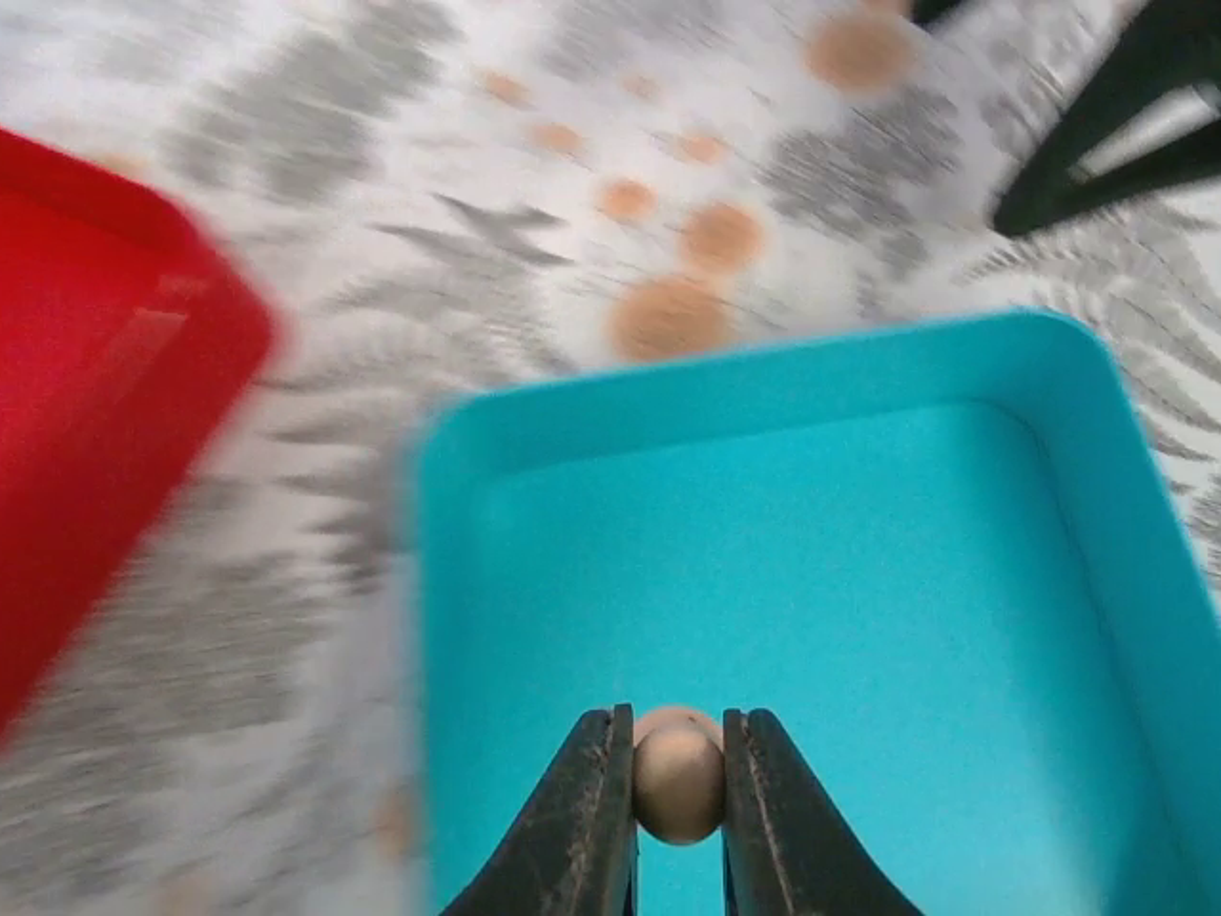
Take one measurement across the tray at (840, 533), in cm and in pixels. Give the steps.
Actual size ≈ 20.0 cm
Opposite edges: (424, 613), (1216, 613)
Size in pixels = 1216 - 424 = 792 px
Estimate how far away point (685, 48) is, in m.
0.339
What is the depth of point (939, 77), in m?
0.325
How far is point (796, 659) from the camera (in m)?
0.240
